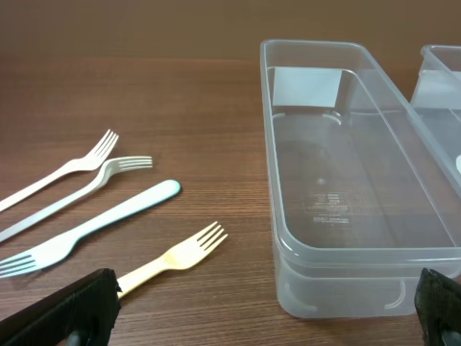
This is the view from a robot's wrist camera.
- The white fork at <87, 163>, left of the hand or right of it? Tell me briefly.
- The lateral correction needed for the white fork at <87, 163> is to the left.
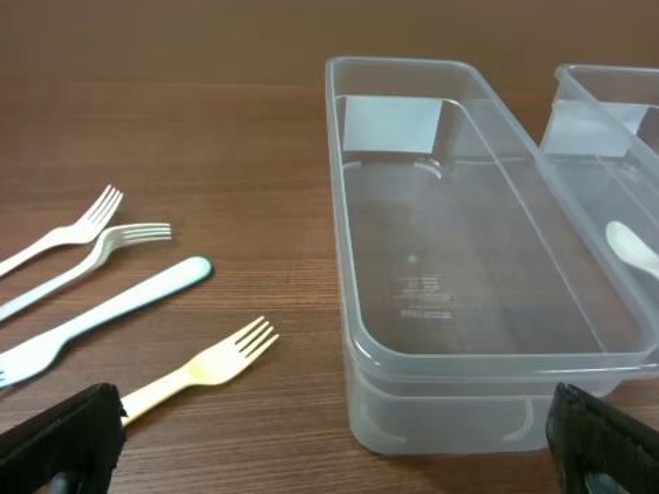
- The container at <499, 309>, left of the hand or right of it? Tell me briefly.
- The lateral correction needed for the container at <499, 309> is to the right.
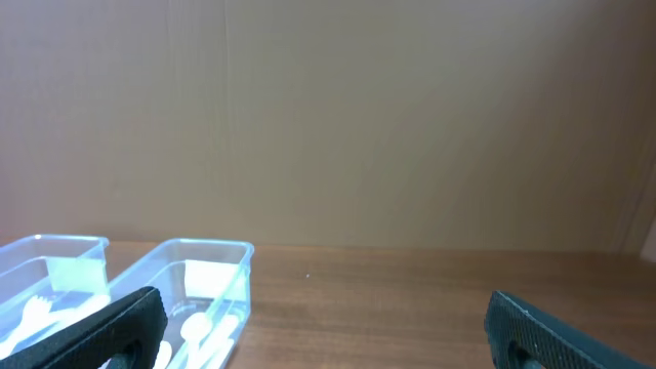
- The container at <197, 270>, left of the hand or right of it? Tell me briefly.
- The lateral correction needed for the container at <197, 270> is to the left.
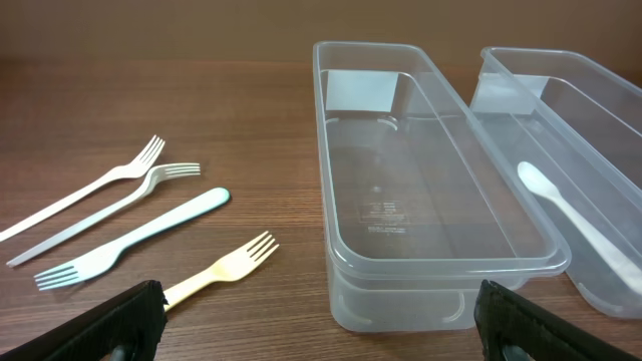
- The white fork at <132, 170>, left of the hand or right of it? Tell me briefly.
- The lateral correction needed for the white fork at <132, 170> is to the left.
